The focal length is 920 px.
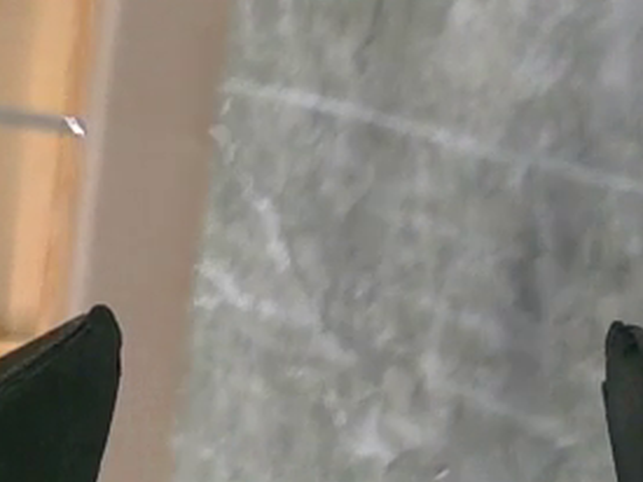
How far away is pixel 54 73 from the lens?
22.97 inches

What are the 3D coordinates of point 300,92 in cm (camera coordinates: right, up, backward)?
(-1.0, 7.7, -47.7)

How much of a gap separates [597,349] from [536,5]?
0.525 feet

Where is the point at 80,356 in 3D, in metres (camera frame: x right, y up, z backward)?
(-0.035, -0.017, -0.137)

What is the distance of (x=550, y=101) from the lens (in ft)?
1.30

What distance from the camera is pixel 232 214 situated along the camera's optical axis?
1.586 ft

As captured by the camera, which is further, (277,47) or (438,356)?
(277,47)

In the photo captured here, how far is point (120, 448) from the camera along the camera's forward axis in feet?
0.71

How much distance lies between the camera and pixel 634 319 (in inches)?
14.02

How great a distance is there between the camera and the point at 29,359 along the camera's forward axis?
0.408 ft

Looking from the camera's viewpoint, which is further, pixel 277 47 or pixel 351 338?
pixel 277 47

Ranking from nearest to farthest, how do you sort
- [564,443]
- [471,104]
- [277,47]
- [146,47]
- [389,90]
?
[146,47] → [564,443] → [471,104] → [389,90] → [277,47]

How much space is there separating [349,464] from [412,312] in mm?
74

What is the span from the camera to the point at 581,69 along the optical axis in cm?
39.3

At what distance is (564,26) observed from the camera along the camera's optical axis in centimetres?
40.1

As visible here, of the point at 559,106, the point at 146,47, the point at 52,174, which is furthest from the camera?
the point at 52,174

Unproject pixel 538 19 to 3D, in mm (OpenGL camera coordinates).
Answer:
(99, 101, -409)

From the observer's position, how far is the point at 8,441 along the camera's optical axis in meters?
0.11

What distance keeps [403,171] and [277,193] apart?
7.3cm

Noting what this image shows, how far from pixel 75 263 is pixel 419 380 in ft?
0.73

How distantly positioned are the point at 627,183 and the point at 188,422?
246 millimetres

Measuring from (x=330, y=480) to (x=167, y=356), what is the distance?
0.22 metres

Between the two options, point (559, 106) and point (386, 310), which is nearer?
point (559, 106)
